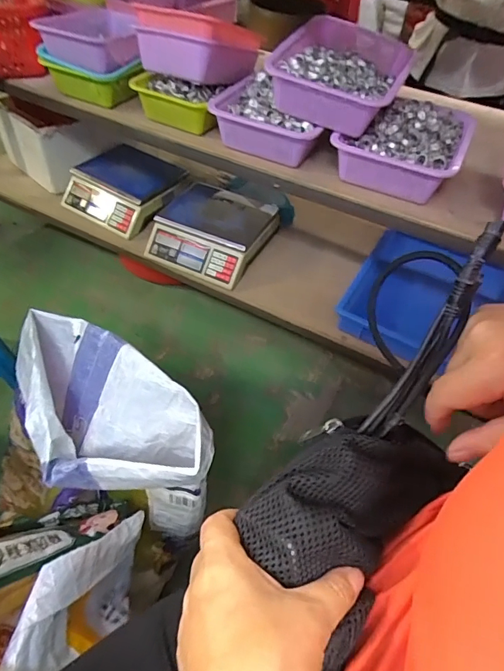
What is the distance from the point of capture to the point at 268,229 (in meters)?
1.15

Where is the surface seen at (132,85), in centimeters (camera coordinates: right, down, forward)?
(-24.6, -51.5, 88.1)

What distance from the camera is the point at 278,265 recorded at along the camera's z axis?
122.2 centimetres

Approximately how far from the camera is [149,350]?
124.1cm

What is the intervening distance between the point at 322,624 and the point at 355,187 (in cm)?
73.5

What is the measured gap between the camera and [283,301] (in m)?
1.13

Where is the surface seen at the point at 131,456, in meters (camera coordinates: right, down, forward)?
(-0.162, 0.164, 0.577)

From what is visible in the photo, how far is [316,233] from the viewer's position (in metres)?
1.32

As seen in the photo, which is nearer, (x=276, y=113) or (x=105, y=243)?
(x=276, y=113)

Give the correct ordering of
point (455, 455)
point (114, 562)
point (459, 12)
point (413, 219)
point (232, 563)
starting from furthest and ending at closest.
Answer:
point (459, 12) > point (413, 219) > point (114, 562) > point (455, 455) > point (232, 563)

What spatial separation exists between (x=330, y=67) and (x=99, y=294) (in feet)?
2.83

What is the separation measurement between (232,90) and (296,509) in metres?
0.87

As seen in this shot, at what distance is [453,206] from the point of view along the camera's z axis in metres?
0.77

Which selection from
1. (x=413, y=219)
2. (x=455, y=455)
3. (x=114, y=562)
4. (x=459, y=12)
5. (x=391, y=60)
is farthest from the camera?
(x=459, y=12)

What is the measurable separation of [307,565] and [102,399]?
42.2 centimetres

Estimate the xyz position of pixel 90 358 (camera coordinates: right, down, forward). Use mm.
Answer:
(-231, 33, 614)

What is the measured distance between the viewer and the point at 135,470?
47.8 centimetres

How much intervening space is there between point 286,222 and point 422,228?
61.2 cm

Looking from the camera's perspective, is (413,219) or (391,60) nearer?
(413,219)

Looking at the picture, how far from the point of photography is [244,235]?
3.686 feet

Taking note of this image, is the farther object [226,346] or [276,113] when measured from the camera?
[226,346]

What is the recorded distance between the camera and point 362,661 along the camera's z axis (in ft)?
0.78

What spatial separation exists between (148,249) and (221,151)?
42.8 centimetres
